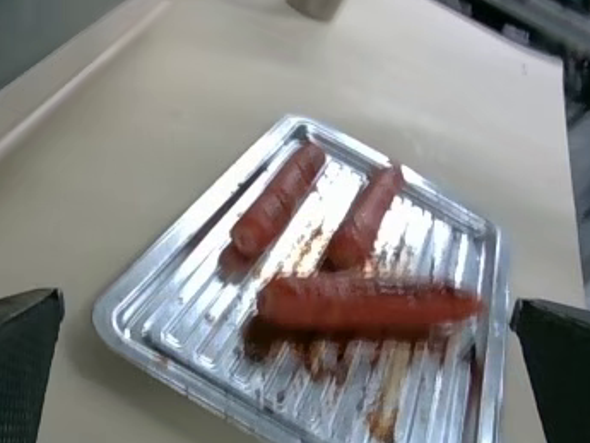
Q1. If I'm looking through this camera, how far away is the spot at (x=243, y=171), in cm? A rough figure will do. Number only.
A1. 32

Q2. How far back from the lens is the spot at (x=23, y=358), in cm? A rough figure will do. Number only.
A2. 8

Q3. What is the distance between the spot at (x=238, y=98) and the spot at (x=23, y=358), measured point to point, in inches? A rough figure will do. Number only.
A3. 13

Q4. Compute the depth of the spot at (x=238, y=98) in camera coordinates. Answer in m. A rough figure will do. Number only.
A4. 0.39

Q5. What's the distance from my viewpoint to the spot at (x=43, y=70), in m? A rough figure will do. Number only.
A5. 0.25

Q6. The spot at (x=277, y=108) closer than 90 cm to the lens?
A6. Yes

